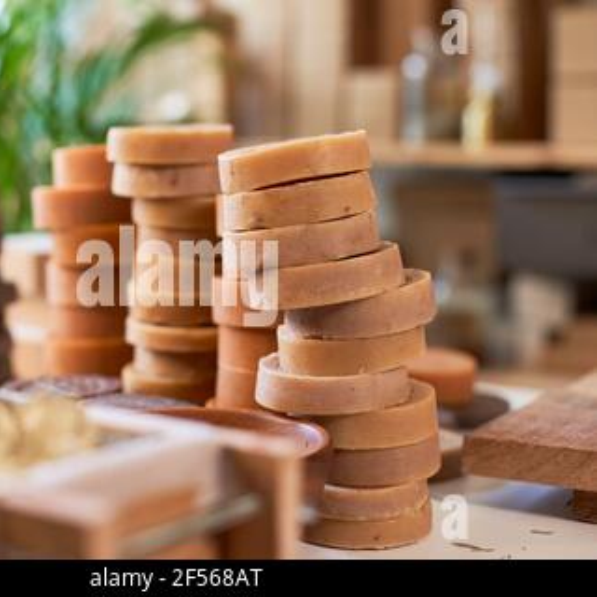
[request] Identify the one closer to the camera: the spot at pixel column 71, row 502 or the round soap bar at column 331, row 282.
[A] the spot at pixel column 71, row 502 [B] the round soap bar at column 331, row 282
[reply] A
[request] How far is the stacked soap tower at column 340, row 331 from where the picture was taken?
[A] 98.2 centimetres [B] 138.5 centimetres
[reply] A
[request] How far apart, point to point, are the stacked soap tower at column 340, row 331 and the spot at pixel column 383, row 454?
[A] 10.6 centimetres [B] 4.2 centimetres [C] 16.8 centimetres [D] 6.7 centimetres
[reply] D
[request] I'd like the distance from the camera to the beige soap disc at column 329, row 390.
[A] 68.4 centimetres [B] 141.3 centimetres [C] 98.3 centimetres
[reply] C
